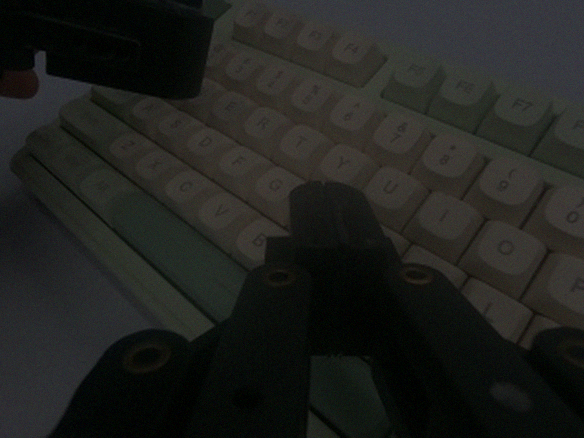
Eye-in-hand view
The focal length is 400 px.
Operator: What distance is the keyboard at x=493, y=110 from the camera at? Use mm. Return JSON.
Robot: {"result_mm": 127}
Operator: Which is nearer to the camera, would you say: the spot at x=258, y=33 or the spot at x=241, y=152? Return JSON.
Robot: {"result": "spot at x=241, y=152"}
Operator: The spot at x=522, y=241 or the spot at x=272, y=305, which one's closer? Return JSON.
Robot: {"result": "spot at x=272, y=305"}
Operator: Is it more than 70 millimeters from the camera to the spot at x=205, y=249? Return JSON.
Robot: {"result": true}
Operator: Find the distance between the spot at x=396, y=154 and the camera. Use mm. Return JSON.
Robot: {"result_mm": 131}
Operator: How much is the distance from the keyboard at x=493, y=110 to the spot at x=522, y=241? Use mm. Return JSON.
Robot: {"result_mm": 45}
